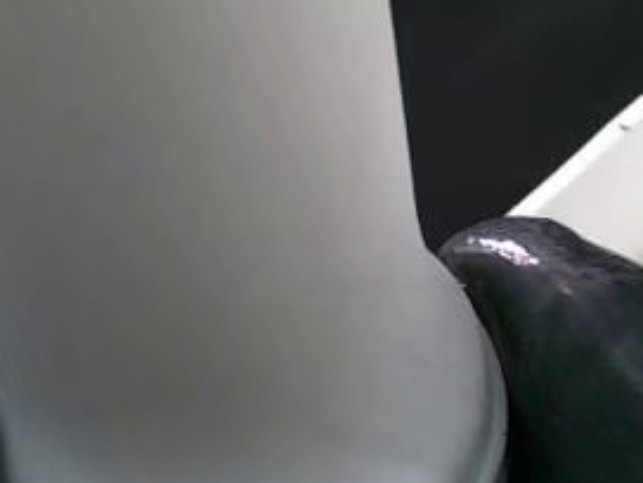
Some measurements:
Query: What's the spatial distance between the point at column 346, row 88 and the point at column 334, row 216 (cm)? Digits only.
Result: 0.9
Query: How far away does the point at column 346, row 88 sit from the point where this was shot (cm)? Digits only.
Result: 6.4
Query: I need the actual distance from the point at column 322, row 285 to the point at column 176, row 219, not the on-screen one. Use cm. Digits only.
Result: 1.2
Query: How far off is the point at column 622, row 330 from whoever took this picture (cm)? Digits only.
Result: 7.2
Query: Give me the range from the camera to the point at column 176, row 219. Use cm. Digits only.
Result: 6.0
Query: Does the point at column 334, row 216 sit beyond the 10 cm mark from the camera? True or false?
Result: False
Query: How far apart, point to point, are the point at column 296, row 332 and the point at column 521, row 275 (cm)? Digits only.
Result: 2.4
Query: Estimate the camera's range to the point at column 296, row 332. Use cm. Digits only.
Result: 6.7
